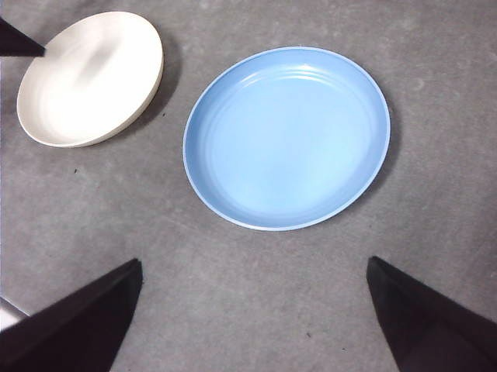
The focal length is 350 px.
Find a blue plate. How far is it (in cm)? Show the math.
Location: (287, 133)
Endpoints: (184, 138), (388, 138)
Size in pixels = 388 - 184 = 204 px
True size ≈ 19.6 cm
Depth = focal length * true size / size in pixels = 350 * 19.6 / 204 = 33.6 cm
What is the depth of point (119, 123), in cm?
38.5
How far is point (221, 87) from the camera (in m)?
0.379
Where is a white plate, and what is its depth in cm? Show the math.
Location: (95, 79)
Endpoints: (22, 126), (158, 36)
Size in pixels = sqrt((158 - 22)^2 + (126 - 36)^2) = 163 px
True size ≈ 19.3 cm
Depth = focal length * true size / size in pixels = 350 * 19.3 / 163 = 41.4 cm
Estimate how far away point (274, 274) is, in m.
0.312
